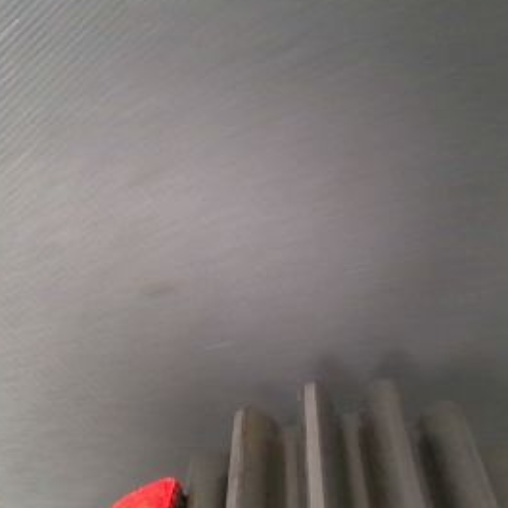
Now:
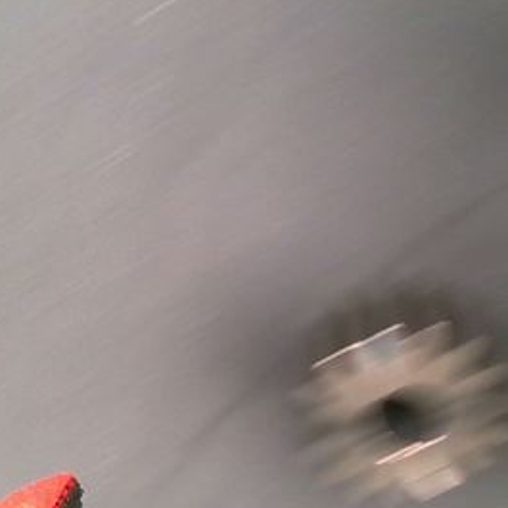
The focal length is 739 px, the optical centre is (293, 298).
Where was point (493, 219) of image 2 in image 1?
out of view
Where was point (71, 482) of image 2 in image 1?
on the gripper
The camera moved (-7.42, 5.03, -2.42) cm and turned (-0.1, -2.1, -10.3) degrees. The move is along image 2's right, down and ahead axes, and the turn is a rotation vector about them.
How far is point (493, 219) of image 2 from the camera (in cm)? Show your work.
Match in image 1: out of view, so can't triangulate
Estimated depth ≈ 15.4 cm
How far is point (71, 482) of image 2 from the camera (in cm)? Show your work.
Match in image 1: it moves with the camera, so can't triangulate
Estimated depth ≈ 9.4 cm
